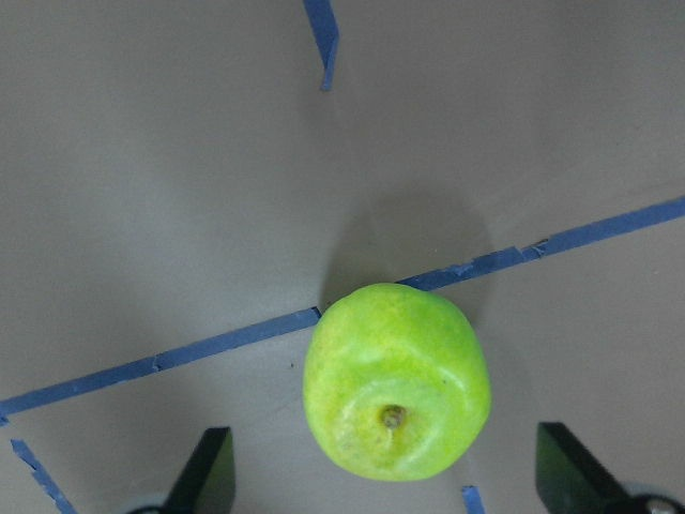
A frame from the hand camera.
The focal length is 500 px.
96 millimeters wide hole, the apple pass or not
Yes.
